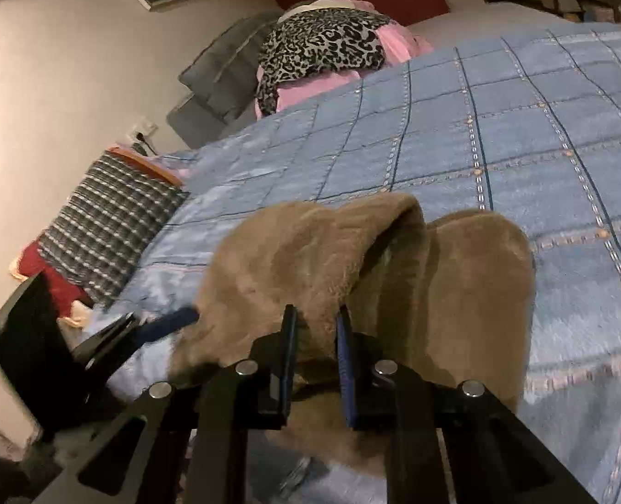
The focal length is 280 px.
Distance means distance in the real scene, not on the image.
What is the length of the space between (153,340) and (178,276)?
0.38m

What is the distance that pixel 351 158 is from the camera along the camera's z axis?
1.545 ft

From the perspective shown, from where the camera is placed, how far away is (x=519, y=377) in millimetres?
128

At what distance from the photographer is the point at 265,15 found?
1870mm

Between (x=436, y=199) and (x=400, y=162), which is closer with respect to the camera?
(x=436, y=199)

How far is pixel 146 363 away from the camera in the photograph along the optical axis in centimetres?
40.0

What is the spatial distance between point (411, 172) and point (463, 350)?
278mm

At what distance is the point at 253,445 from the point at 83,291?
77.6 centimetres

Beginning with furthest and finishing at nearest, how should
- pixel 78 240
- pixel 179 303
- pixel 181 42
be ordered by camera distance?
pixel 181 42
pixel 78 240
pixel 179 303

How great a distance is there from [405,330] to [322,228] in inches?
3.61

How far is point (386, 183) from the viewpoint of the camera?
377mm

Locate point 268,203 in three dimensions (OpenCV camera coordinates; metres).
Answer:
(-0.079, -0.091, 0.519)

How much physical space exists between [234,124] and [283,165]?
1024mm

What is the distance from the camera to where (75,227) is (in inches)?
24.35

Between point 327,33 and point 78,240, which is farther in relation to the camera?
point 327,33

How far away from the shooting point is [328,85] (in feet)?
3.25

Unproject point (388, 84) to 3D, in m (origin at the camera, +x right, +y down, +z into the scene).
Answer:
(0.184, -0.397, 0.566)

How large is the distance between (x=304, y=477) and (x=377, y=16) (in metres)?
1.57

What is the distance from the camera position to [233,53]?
1413 millimetres

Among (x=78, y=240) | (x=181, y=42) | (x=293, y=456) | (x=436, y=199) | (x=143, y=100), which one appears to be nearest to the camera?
(x=293, y=456)

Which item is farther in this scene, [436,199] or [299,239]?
[436,199]

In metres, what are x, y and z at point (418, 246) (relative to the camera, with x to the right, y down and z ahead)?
(0.074, -0.004, 0.184)

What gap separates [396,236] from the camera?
184mm
